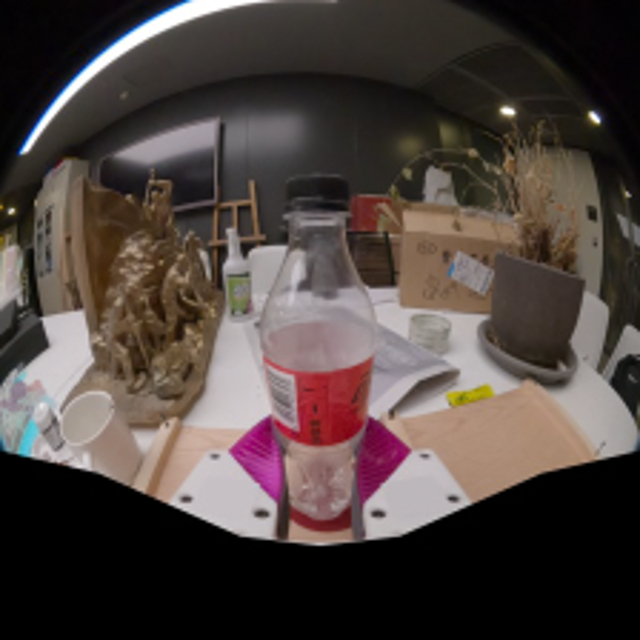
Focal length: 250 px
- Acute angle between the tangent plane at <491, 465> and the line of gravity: 90°
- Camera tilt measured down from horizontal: 22°
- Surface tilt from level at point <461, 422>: 1°
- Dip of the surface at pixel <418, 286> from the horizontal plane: 90°
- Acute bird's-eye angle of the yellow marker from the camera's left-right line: 3°
